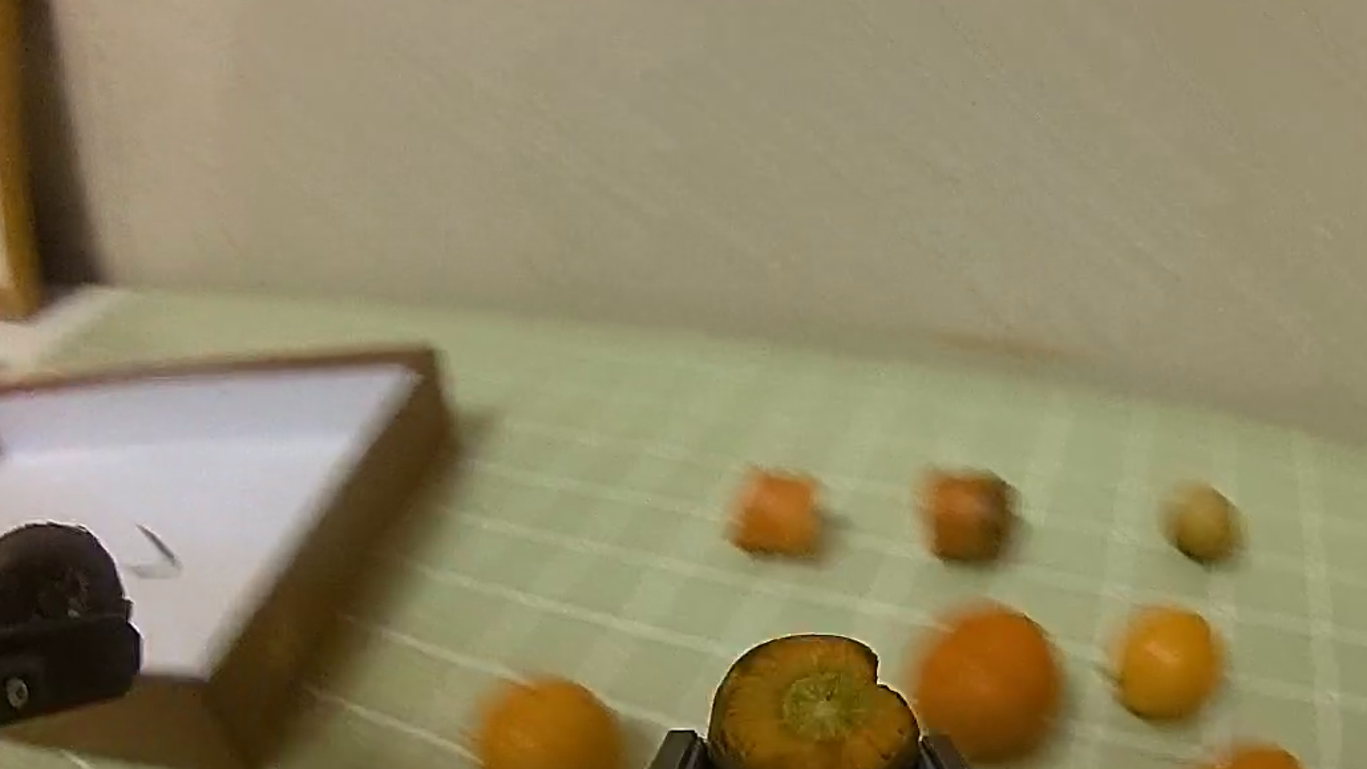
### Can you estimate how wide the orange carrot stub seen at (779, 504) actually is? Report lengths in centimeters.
Close to 3.1 cm.

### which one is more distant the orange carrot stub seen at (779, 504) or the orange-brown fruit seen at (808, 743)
the orange carrot stub

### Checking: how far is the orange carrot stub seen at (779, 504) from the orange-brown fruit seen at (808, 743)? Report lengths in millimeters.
Roughly 214 mm.

